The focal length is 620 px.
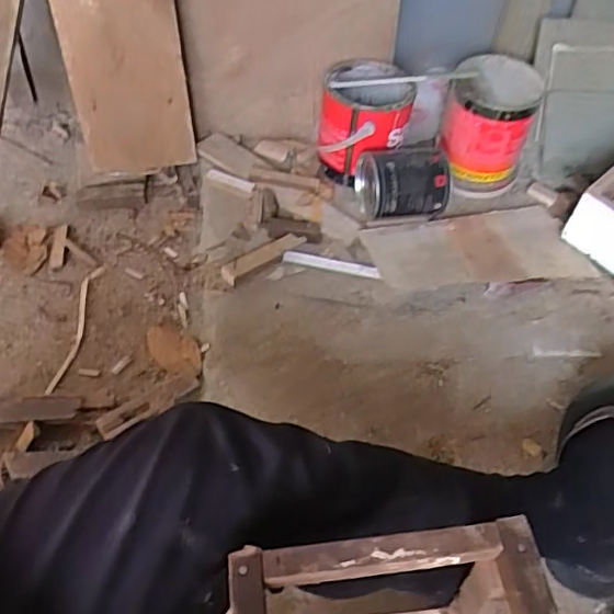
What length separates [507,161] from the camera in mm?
1101

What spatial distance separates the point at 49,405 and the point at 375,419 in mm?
408

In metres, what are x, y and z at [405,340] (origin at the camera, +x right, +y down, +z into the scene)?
(0.138, 0.047, 0.875)

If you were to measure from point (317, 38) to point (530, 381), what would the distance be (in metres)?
0.659

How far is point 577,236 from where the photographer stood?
1.000m

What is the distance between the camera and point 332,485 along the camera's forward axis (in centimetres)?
50.3

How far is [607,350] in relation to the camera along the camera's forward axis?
2.894 feet

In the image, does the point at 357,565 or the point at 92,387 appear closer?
the point at 357,565

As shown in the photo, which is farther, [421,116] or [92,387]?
[421,116]

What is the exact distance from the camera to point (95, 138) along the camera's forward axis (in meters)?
1.057

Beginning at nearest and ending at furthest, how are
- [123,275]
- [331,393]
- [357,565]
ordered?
1. [357,565]
2. [331,393]
3. [123,275]

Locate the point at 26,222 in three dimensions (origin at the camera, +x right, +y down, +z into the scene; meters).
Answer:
(-0.456, -0.138, 1.013)

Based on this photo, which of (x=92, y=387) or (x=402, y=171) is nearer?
(x=92, y=387)

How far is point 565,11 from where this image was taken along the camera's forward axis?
3.684 feet

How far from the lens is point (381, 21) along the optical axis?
3.501 ft

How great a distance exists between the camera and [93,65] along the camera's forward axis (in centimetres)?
98.6

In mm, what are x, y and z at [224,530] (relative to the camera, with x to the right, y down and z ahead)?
(-59, 159, 443)

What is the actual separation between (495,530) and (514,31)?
0.981 metres

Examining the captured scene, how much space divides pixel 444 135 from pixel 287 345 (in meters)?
0.526

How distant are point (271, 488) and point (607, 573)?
39.5cm

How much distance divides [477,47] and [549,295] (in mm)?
591

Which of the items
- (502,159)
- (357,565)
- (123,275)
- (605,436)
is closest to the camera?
(357,565)

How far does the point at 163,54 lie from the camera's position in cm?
98.2
